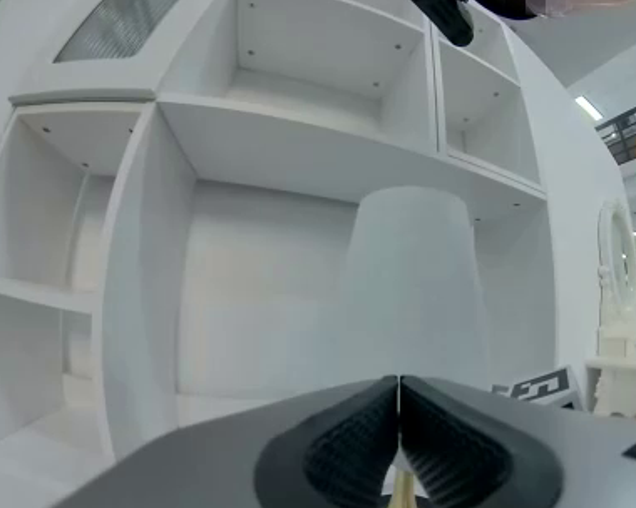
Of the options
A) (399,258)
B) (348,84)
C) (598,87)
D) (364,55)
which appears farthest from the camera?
(598,87)

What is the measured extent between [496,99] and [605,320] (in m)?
1.14

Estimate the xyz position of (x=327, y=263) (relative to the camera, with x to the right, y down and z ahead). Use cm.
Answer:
(1.9, 2.0, 54.5)

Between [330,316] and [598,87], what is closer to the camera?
[330,316]

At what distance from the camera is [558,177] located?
721mm

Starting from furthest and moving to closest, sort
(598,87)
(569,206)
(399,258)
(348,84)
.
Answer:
(598,87)
(569,206)
(348,84)
(399,258)

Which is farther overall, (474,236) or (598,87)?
(598,87)

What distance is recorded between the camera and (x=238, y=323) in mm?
503

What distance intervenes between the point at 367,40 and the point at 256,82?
28.1 cm

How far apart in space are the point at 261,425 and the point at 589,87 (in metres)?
6.40

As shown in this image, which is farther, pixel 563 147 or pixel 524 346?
pixel 563 147

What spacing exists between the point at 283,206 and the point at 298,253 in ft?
0.34

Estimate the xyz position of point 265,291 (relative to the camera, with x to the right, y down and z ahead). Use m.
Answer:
(-0.106, 0.075, 0.519)

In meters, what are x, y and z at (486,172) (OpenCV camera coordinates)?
(0.275, -0.141, 0.347)

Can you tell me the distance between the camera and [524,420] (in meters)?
0.05

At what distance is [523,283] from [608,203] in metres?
1.21

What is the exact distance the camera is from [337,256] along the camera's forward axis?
0.55m

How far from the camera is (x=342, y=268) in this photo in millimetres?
549

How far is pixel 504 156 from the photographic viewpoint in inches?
18.63

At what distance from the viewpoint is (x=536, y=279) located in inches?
15.17

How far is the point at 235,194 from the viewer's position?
53.6cm

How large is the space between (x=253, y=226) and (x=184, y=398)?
360 mm

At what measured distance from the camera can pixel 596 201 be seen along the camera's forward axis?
0.79 metres
